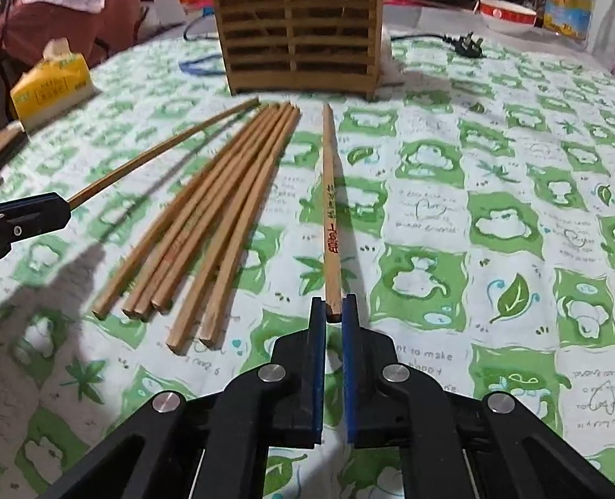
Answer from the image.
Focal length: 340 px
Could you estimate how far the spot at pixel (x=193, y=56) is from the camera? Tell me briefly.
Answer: Close to 41.2 centimetres.
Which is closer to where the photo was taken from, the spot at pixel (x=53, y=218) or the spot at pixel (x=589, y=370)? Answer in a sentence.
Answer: The spot at pixel (x=589, y=370) is nearer the lens.
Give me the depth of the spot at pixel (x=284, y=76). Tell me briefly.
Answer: About 27.9 centimetres.
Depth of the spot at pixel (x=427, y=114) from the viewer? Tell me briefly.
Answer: Around 24.6 centimetres.
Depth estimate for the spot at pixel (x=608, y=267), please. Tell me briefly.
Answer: Estimated at 13.6 centimetres.
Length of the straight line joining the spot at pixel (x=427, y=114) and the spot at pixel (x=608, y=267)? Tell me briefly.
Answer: Around 18.1 centimetres.
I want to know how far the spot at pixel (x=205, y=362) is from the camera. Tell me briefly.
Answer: 13.5 centimetres, roughly.
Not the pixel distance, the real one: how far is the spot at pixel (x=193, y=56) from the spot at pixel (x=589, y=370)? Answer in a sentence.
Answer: I get 54.1 centimetres.
